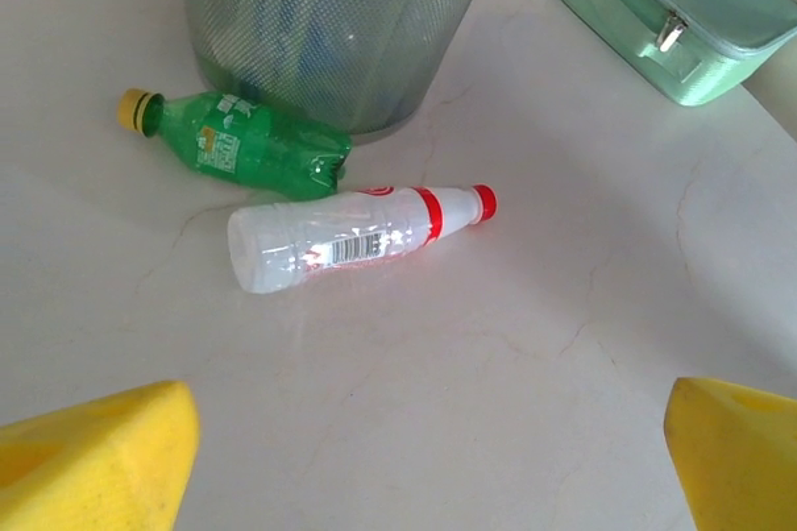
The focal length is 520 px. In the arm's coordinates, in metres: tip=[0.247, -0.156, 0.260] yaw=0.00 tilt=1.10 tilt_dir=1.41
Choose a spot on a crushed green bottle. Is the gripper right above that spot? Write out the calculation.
Crushed green bottle: at (244, 142)
Where the gripper would land: (303, 528)
Error right in the picture ≈ -0.073 m
Error up in the picture ≈ 0.220 m
Picture right, in the arm's axes = (cos(yaw), sin(yaw)) = (cos(0.00), sin(0.00)) = (1.000, 0.000)
Picture up, in the arm's axes = (-sin(yaw), cos(yaw)) = (0.000, 1.000)
Move = error right × picture right + error up × picture up = -0.073 × (1.000, 0.000) + 0.220 × (0.000, 1.000) = (-0.073, 0.220) m
New position = tip + move = (0.247, -0.156) + (-0.073, 0.220) = (0.174, 0.064) m
Length of the move = √((-0.073)² + 0.220²) = 0.232 m
Lined up (within 0.02 m)? 0.232 ≥ 0.02, so no
